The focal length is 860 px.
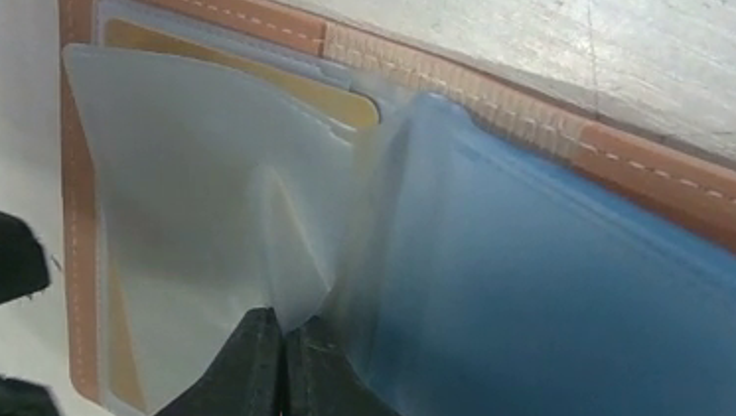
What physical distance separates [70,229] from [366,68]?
0.09 meters

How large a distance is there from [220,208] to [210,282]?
0.02 metres

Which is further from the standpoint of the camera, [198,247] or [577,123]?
[198,247]

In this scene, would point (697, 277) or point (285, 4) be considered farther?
point (285, 4)

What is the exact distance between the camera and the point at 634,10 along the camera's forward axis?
0.11 m

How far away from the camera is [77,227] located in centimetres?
18.0

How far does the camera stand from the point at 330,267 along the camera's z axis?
0.14 metres

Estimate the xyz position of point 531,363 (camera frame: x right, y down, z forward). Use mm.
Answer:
(22, 21, 117)

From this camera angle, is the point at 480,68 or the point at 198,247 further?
the point at 198,247

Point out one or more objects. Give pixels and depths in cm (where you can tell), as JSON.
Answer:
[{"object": "gold card", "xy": [310, 91], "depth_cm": 13.2}, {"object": "clear sleeve", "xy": [182, 190]}]

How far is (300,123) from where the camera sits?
0.13 meters

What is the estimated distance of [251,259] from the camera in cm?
14.6

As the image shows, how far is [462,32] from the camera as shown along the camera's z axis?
119mm

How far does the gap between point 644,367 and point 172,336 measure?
93mm

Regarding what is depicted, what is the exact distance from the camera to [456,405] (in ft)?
0.41

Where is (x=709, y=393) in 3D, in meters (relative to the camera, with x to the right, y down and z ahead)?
(0.040, 0.022, 0.103)

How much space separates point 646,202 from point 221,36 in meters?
0.07

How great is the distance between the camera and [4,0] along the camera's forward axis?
17.5 centimetres
